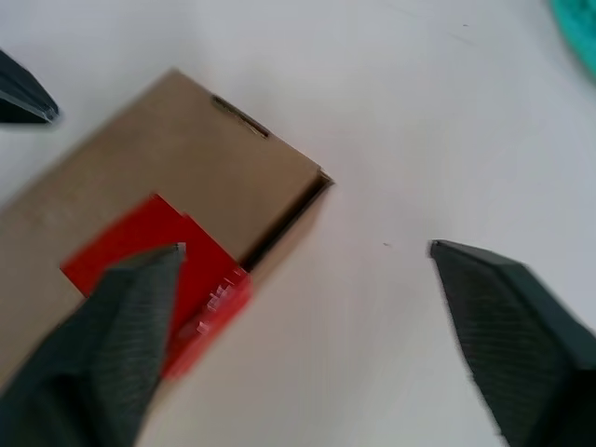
Operator: What depth does the camera see point (444, 288) at?
(A) 5 centimetres (B) 30 centimetres (C) 17 centimetres (D) 10 centimetres
Robot: D
Operator: Give me the depth of point (165, 256).
(A) 16 centimetres (B) 28 centimetres (C) 5 centimetres (D) 9 centimetres
Robot: D
Operator: Along the viewing direction, how far away is point (507, 334)?
(A) 7 centimetres (B) 14 centimetres (C) 28 centimetres
Robot: A
